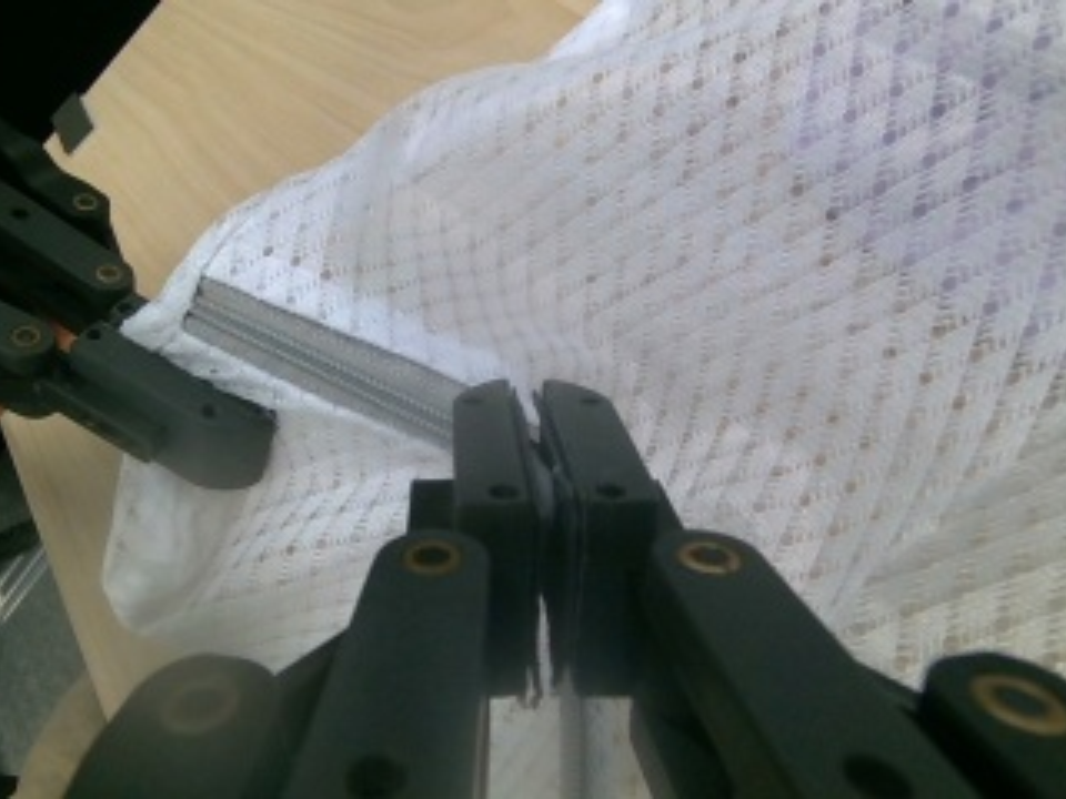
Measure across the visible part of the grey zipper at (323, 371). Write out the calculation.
Physical size ≈ 1.4 cm
Endpoints: (313, 395), (341, 331)
Size in pixels = √((341 − 313)² + (395 − 331)²) = 70 px
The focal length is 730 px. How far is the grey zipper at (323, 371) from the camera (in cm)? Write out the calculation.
Distance from the camera = focal length × physical size ÷ size in pixels = 730 × 1.4 ÷ 70 = 14.6 cm
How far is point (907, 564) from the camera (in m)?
0.129
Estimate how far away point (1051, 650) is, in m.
0.113
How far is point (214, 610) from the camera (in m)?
0.161
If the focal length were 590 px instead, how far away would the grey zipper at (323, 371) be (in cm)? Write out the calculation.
Distance from the camera = focal length × physical size ÷ size in pixels = 590 × 1.4 ÷ 70 = 11.8 cm
